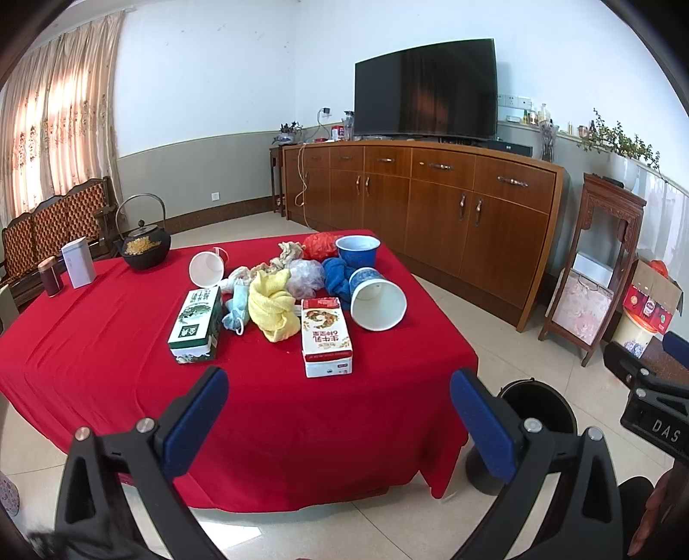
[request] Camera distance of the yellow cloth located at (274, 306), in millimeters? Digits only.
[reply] 323
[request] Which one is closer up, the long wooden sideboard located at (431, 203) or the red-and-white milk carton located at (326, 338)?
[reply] red-and-white milk carton
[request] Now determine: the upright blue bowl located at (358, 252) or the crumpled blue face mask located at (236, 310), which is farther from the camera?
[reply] upright blue bowl
